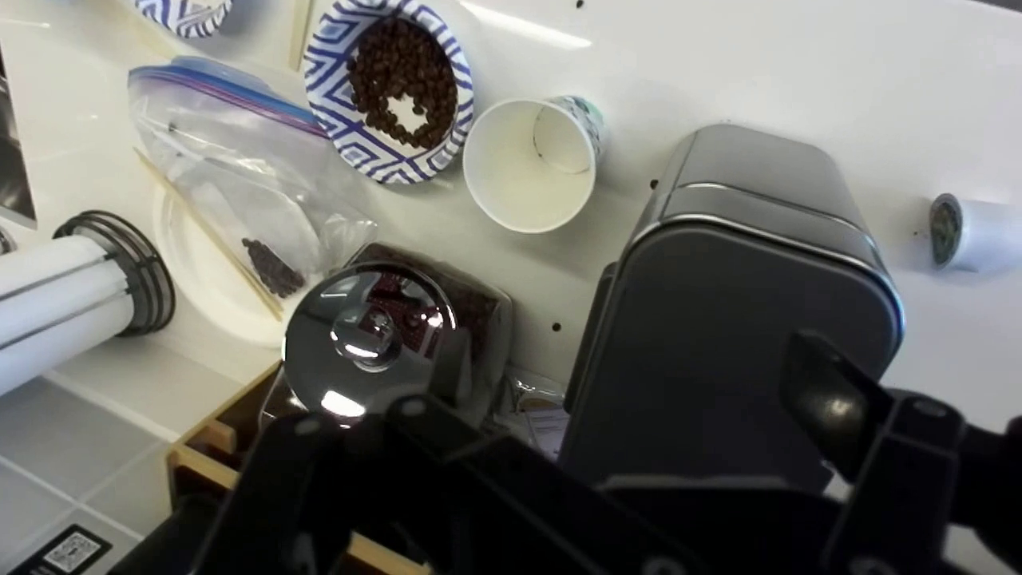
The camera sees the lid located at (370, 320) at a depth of 0.43 m.
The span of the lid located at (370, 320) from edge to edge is 0.13 m.
